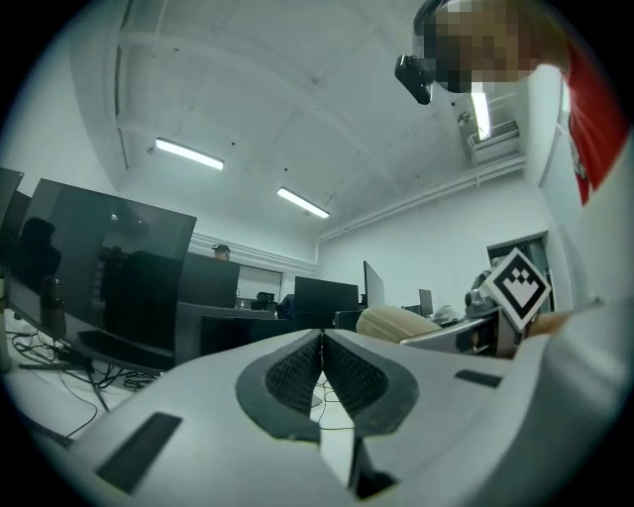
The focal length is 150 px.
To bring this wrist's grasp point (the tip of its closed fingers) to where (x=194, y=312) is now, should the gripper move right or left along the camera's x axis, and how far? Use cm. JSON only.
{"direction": "left", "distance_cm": 41.4}

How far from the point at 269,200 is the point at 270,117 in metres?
1.886

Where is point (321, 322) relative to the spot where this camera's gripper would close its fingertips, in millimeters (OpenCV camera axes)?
(16, 428, 872)

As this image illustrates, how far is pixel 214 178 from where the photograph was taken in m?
2.668

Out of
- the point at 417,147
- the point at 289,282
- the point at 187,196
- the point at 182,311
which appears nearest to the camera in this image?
the point at 182,311

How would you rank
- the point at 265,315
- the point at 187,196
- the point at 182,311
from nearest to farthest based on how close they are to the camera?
the point at 182,311 < the point at 265,315 < the point at 187,196

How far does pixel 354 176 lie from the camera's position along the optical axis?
2730mm

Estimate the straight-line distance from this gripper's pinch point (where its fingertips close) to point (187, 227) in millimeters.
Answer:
350

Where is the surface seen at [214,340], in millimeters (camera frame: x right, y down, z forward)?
(-335, 282, 387)

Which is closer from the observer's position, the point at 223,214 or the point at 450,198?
the point at 450,198

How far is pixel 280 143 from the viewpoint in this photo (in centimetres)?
213.8

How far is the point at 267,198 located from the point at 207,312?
11.020ft

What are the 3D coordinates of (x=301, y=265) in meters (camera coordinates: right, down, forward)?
(-0.432, 0.337, 3.901)

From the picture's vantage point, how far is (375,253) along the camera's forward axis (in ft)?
9.899

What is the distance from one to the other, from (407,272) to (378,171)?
1.986m

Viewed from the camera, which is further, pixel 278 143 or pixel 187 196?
pixel 187 196

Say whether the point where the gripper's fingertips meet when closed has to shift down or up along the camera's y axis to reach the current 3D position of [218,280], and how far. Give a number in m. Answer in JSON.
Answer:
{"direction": "down", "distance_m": 0.076}

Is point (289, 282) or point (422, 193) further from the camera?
point (289, 282)

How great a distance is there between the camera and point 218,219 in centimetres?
292.2

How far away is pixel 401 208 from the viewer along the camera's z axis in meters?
2.567

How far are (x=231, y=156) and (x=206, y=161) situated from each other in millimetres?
694

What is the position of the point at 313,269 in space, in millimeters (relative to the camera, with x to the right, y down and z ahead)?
(-125, 466, 4122)

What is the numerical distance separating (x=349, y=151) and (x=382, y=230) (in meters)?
1.709

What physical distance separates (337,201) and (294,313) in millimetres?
3023

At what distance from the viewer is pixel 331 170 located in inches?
104.10

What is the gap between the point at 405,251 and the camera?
2.606 m

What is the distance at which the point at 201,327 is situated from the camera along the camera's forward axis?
37.5 centimetres
